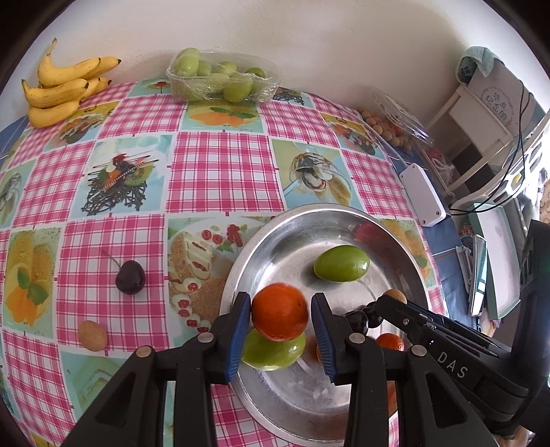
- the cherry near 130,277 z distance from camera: 132 mm
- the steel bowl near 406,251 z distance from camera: 218 mm
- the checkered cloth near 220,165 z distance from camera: 223 mm
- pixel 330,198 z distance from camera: 257 mm
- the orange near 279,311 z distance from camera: 109 mm
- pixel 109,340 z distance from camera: 119 mm
